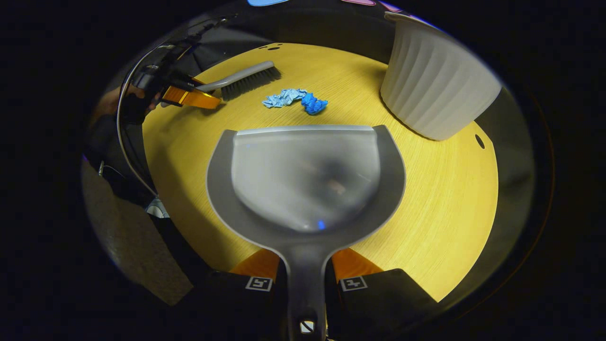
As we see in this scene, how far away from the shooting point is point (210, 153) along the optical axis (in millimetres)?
228

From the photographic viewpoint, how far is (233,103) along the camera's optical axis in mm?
270

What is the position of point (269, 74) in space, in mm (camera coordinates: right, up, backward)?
(-80, 262, -271)

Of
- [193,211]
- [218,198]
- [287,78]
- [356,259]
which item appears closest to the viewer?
[356,259]

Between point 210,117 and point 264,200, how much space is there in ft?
0.83

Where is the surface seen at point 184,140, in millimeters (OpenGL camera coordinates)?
(-261, 84, -247)

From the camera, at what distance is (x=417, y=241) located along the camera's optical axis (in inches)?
6.26

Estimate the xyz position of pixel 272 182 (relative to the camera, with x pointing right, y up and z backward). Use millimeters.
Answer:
(-36, -10, -171)

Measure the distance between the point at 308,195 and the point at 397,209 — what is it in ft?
0.44

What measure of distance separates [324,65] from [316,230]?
0.43 m

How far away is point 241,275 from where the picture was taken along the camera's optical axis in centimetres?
6.8

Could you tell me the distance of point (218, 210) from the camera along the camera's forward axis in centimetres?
12.2

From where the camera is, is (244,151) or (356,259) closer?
(356,259)

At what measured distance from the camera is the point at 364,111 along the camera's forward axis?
244mm

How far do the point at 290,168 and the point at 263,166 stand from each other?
1.29 inches

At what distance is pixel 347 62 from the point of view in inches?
12.23

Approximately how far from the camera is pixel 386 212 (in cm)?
12.3

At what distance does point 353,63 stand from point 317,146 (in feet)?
1.22

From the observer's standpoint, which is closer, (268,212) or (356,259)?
(356,259)

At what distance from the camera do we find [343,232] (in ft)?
0.44

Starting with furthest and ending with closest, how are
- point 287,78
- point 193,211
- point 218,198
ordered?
1. point 287,78
2. point 193,211
3. point 218,198

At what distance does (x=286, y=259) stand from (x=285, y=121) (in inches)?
8.94
